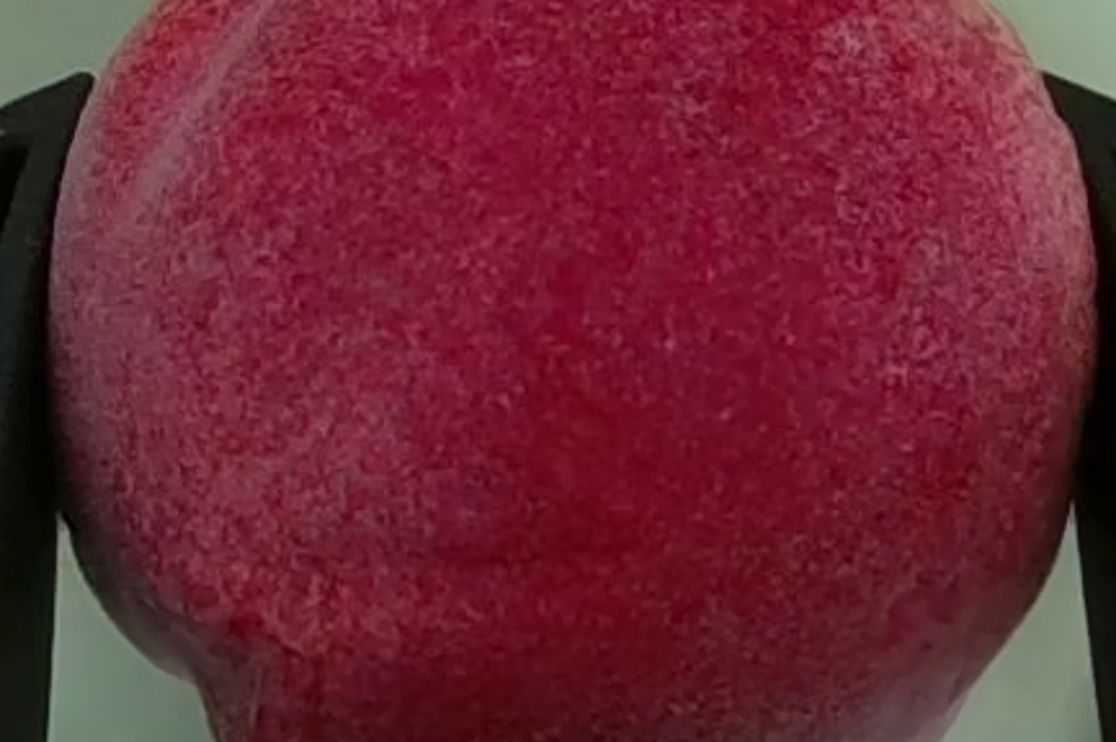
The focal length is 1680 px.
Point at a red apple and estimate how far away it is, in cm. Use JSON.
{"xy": [573, 256], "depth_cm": 9.1}
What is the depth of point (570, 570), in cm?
8.9
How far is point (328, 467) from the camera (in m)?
0.092
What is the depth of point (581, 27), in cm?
9.5
